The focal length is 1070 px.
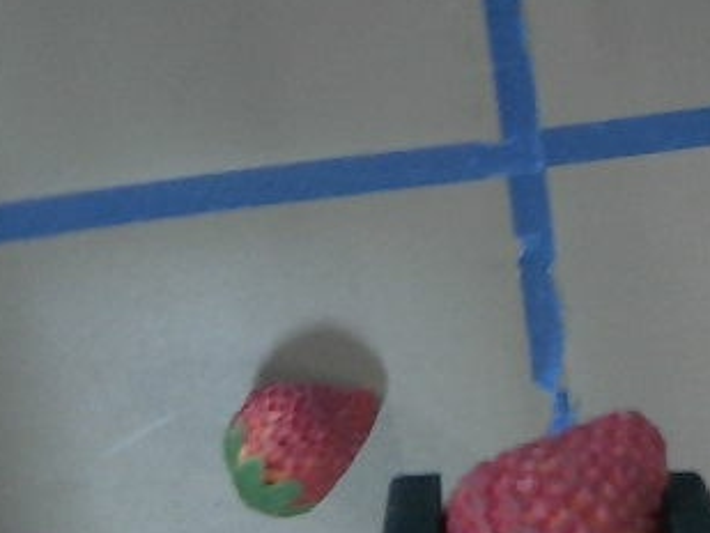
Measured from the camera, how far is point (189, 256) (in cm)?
27.3

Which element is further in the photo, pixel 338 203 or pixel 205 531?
pixel 205 531

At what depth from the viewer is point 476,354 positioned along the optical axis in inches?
10.77

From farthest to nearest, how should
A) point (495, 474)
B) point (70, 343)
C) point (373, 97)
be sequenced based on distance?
point (70, 343) > point (373, 97) > point (495, 474)

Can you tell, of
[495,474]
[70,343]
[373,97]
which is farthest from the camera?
[70,343]

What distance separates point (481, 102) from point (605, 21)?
1.39 inches

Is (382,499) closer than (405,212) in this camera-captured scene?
No

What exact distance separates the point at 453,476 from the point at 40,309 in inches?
4.48

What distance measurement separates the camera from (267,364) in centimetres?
27.9

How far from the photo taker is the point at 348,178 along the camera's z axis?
263 millimetres

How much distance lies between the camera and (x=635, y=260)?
0.262 m

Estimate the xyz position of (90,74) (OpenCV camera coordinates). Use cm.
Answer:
(-6.3, -4.6, 26.1)

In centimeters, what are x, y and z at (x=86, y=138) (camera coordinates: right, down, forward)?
(-6.5, -3.1, 26.6)

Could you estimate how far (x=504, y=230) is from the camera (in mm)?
263

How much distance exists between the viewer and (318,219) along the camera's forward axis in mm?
267

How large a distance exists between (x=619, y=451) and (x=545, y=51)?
13.0 centimetres

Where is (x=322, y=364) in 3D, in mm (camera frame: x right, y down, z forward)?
(-8, 25, 278)

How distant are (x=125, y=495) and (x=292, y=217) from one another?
0.088 m

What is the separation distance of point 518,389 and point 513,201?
5.0cm

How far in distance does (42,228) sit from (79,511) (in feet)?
0.253

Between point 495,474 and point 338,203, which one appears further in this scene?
point 338,203

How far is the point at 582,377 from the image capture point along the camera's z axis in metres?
0.273

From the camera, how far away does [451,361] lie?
0.275m
